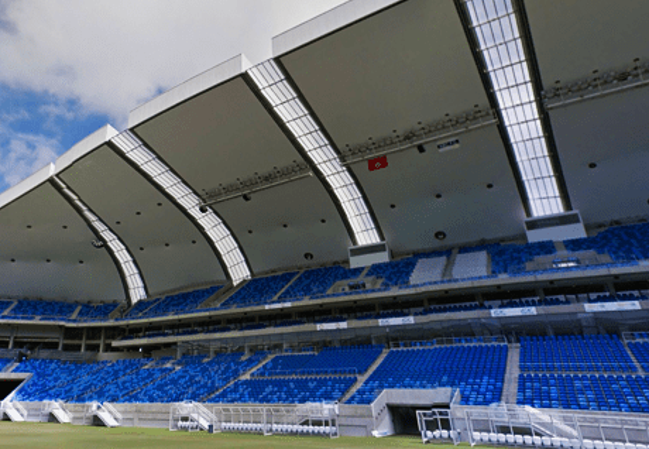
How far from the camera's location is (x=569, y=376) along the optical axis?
20.3 meters

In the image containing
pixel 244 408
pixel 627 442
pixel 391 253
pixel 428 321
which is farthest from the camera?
pixel 391 253

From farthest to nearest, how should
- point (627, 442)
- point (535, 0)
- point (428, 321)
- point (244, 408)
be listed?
point (428, 321) > point (244, 408) > point (535, 0) > point (627, 442)

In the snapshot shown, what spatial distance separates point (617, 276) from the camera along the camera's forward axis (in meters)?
26.1

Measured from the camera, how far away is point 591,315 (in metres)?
25.0

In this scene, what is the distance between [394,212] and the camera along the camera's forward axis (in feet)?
106

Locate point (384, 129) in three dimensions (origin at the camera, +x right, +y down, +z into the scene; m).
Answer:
(3.50, -5.82, 25.67)

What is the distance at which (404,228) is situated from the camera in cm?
3341

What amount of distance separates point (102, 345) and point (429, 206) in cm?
3732

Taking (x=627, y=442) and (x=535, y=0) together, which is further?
(x=535, y=0)

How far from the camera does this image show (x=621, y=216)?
2985 centimetres

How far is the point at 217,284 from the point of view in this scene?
41.3m

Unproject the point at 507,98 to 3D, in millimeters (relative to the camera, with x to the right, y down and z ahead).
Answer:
(9771, -6932, 23693)

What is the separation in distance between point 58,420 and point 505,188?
1350 inches

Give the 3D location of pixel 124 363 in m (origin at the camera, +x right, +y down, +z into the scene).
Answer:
(-18.56, 12.78, 37.92)

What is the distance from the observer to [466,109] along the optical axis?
24.1 metres

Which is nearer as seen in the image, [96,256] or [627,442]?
[627,442]

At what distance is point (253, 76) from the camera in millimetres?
22570

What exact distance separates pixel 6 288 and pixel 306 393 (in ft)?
116

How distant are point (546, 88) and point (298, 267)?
2377 centimetres

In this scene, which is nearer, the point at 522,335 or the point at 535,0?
the point at 535,0

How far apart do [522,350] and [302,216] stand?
17.2 meters

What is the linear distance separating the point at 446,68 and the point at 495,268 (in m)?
13.8
